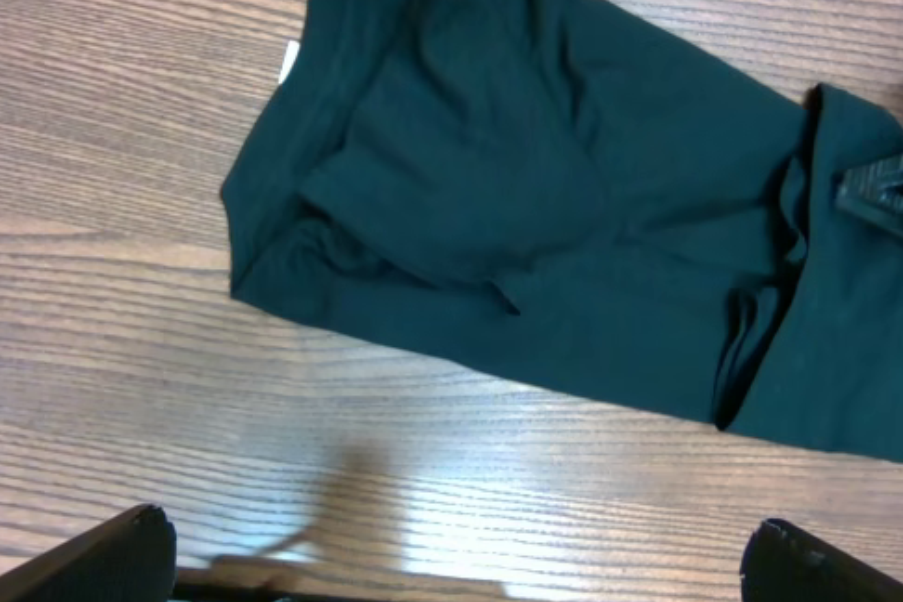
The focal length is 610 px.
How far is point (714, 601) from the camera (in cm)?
42.4
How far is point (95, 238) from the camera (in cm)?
34.3
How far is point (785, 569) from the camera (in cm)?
8.4
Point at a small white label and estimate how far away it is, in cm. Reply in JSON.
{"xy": [294, 45], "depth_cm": 34.8}
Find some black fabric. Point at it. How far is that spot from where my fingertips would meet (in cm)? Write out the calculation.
Where the fingertips would meet: at (457, 540), depth ≈ 9.5 cm
Black fabric: at (528, 192), depth ≈ 37.2 cm
Forward = object depth - fingertip depth = 37.2 - 9.5 = 27.7 cm
Right of the fingertips ≈ 4.1 cm
Down from the fingertips ≈ -11.6 cm
Total distance = √(forward² + right² + down²) = √(27.7² + 4.1² + (-11.6)²) = 30.3 cm
